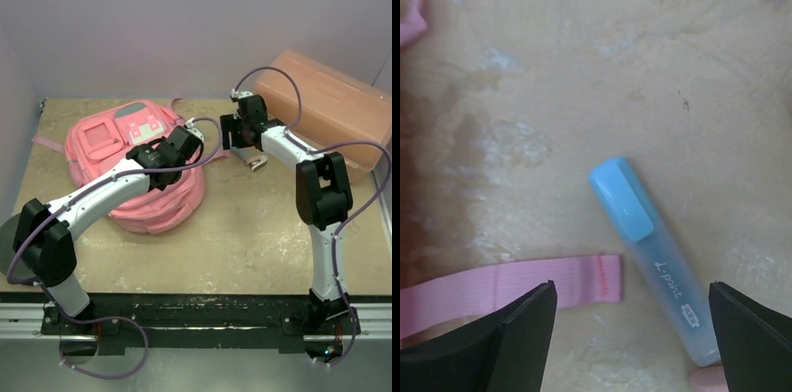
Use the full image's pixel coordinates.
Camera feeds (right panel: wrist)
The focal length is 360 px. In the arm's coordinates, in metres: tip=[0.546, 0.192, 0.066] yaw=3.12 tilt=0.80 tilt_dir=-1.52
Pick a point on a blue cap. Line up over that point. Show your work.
Blue cap: pixel (623, 198)
Going straight down, the gripper lands at: (638, 272)
Gap right in the image ≈ -0.007 m
Gap up in the image ≈ 0.039 m
Image right, in the arm's axes = (cos(yaw), sin(yaw)) = (cos(3.12), sin(3.12)) = (-1.000, 0.022)
Image up, in the arm's axes = (-sin(yaw), cos(yaw)) = (-0.022, -1.000)
Move = gap right × image right + gap up × image up = -0.007 × (-1.000, 0.022) + 0.039 × (-0.022, -1.000) = (0.006, -0.039) m
Target = tip + move = (0.546, 0.192) + (0.006, -0.039) = (0.552, 0.153) m
Distance to move = √(0.006² + (-0.039)²) = 0.039 m
Lined up to begin with (within 0.02 m)? 0.039 ≥ 0.02, so no
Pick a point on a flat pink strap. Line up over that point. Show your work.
Flat pink strap: pixel (522, 278)
Going straight down, the gripper lands at: (638, 272)
Gap right in the image ≈ -0.063 m
Gap up in the image ≈ -0.003 m
Image right, in the arm's axes = (cos(yaw), sin(yaw)) = (cos(3.12), sin(3.12)) = (-1.000, 0.022)
Image up, in the arm's axes = (-sin(yaw), cos(yaw)) = (-0.022, -1.000)
Move = gap right × image right + gap up × image up = -0.063 × (-1.000, 0.022) + (-0.003) × (-0.022, -1.000) = (0.063, 0.002) m
Target = tip + move = (0.546, 0.192) + (0.063, 0.002) = (0.609, 0.194) m
Distance to move = √(0.063² + 0.002²) = 0.063 m
Lined up to begin with (within 0.02 m)? 0.063 ≥ 0.02, so no
